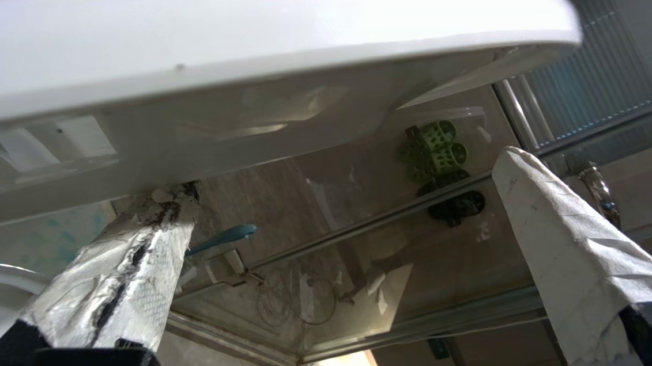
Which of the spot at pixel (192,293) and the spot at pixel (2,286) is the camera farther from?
The spot at pixel (192,293).
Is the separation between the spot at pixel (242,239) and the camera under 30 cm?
Nope.
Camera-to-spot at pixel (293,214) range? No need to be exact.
~73 cm.
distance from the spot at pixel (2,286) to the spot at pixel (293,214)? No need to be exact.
~45 cm.
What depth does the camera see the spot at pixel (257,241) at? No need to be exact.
~76 cm.
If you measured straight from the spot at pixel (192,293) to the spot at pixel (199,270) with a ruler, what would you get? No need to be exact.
~7 cm.
